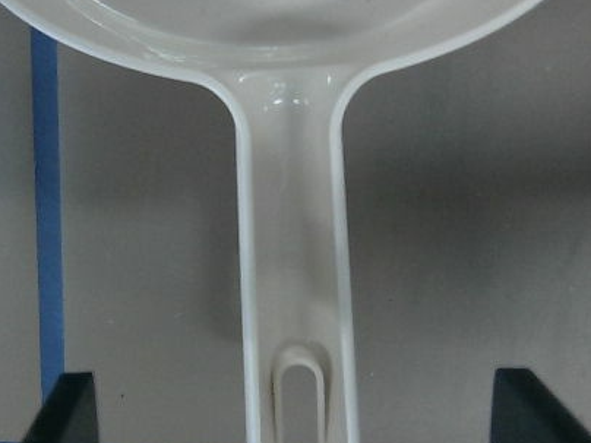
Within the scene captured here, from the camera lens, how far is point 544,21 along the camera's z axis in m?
0.268

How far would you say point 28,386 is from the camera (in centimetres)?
28.5

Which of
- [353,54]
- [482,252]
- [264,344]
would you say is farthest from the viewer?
[482,252]

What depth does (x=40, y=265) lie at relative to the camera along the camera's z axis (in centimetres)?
27.4

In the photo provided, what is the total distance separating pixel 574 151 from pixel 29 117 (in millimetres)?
215

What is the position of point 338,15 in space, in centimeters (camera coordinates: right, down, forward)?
(1.6, -7.8, 25.9)

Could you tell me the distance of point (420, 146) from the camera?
0.901ft

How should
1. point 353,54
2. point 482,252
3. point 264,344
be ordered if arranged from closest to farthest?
point 264,344, point 353,54, point 482,252

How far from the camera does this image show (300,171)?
0.713 ft

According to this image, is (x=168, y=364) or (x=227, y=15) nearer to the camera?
(x=227, y=15)

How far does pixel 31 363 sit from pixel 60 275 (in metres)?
0.041

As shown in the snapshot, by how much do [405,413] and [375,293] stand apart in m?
0.056

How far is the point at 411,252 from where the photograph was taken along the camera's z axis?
11.15 inches

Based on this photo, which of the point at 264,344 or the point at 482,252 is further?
the point at 482,252

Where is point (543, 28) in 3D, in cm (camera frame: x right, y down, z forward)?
(9.4, -7.4, 26.8)

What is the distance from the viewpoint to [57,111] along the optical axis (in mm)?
262

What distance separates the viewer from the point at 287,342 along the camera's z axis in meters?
0.218

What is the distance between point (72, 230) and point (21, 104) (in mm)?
53

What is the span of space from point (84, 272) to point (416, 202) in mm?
138

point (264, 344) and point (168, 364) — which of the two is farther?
point (168, 364)

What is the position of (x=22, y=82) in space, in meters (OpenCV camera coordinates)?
(-0.106, -0.054, 0.259)

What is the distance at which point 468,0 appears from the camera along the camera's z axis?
25.2cm
